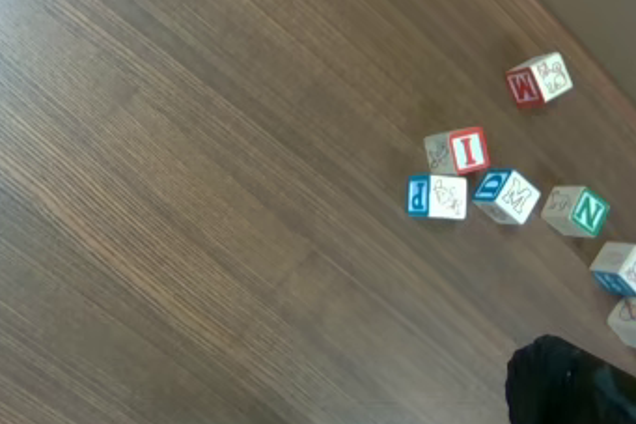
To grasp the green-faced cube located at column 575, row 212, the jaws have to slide right.
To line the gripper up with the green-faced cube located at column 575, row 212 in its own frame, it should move 26 centimetres to the right and 17 centimetres down.
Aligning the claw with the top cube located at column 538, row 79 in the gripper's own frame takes 23 centimetres to the right and 8 centimetres down.
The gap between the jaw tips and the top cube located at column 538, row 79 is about 44 centimetres.
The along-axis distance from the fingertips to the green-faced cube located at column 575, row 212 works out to 32 centimetres.
